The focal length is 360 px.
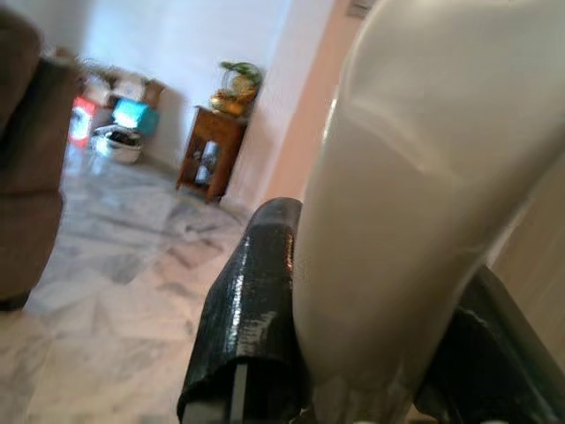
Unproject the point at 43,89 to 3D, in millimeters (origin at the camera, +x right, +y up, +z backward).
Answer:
(-592, 292, -889)

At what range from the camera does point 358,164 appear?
0.212ft

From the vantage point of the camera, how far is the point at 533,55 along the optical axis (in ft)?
0.175

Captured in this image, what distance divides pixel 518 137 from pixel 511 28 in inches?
0.65

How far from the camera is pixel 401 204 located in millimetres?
63

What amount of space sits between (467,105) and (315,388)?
0.175 ft

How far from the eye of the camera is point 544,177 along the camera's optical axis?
5.8cm

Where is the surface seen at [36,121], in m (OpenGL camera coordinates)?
(-0.610, 0.213, -0.889)

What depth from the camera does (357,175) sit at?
65mm

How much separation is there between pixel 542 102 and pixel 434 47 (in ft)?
0.059

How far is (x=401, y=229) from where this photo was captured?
0.208 ft

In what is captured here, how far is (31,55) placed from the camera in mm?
851

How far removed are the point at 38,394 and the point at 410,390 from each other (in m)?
1.137

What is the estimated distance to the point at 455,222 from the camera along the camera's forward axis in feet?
0.197

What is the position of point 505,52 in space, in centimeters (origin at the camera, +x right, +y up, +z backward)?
(3.4, 2.4, -5.5)

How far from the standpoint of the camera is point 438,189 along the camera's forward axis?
0.059 metres
